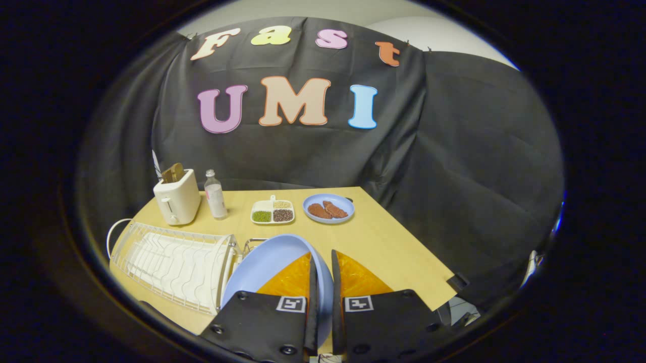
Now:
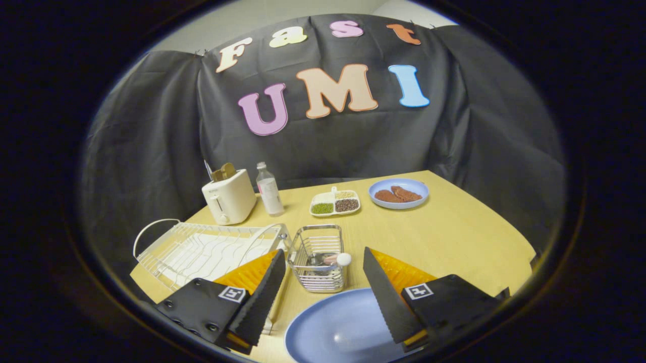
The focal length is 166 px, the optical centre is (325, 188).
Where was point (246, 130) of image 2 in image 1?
[198, 125]
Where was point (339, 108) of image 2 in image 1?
[290, 119]
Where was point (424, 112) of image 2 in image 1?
[369, 133]
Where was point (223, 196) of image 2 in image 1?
[174, 199]
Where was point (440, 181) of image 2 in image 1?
[367, 199]
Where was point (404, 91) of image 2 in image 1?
[355, 112]
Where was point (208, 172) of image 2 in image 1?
[155, 164]
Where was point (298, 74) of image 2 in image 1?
[262, 80]
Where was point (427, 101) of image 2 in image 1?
[374, 124]
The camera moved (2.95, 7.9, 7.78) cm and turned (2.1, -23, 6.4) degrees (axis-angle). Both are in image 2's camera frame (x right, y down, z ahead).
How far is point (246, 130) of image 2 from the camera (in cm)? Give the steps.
In image 1: (198, 125)
Lens distortion: too large to triangulate
Depth by eye ~ 82.9 cm
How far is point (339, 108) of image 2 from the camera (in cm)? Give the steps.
In image 1: (290, 119)
Lens distortion: too large to triangulate
Depth by eye ~ 74.1 cm
